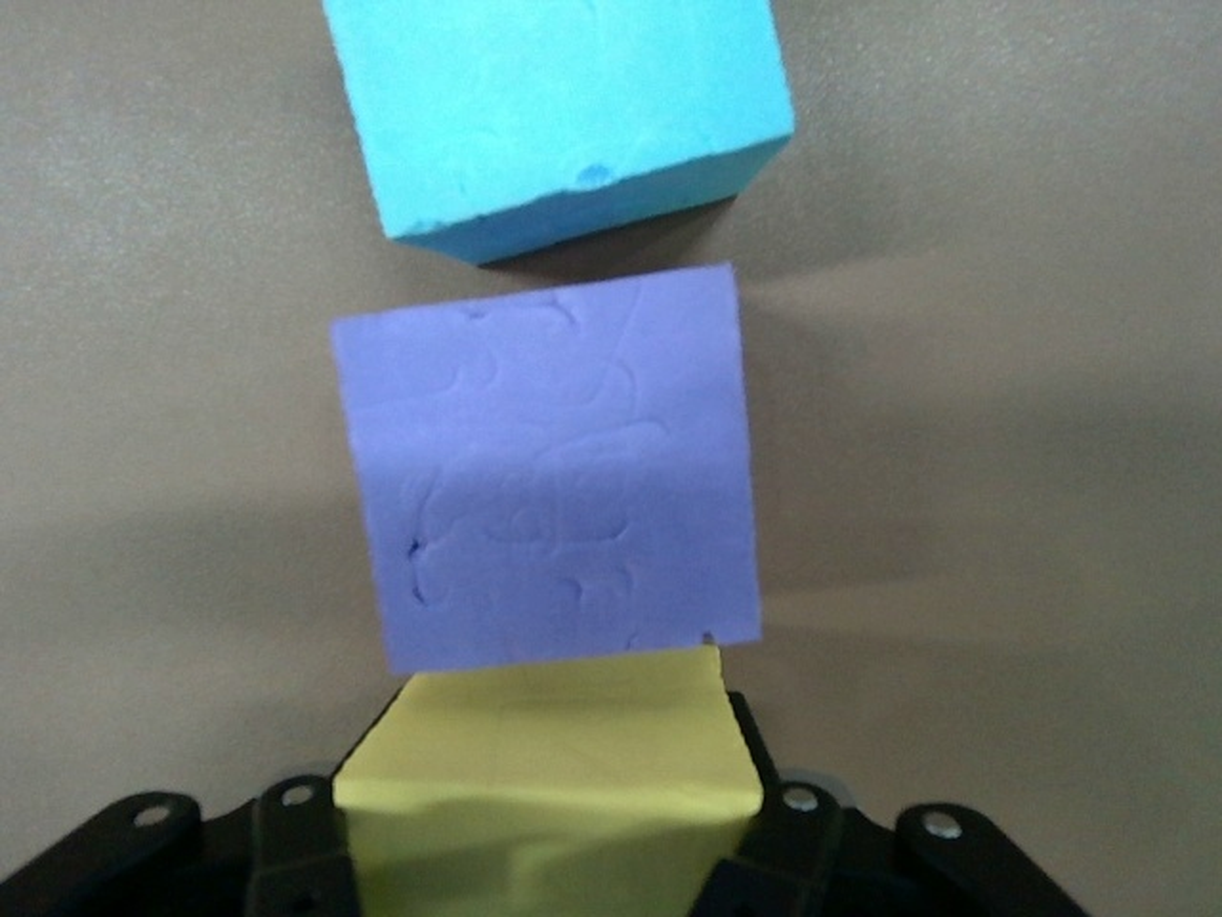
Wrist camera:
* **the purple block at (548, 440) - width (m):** 0.059
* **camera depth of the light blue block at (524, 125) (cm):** 10.5
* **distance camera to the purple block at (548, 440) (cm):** 11.1
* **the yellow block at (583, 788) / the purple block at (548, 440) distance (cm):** 5.3
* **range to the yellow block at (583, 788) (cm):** 11.1
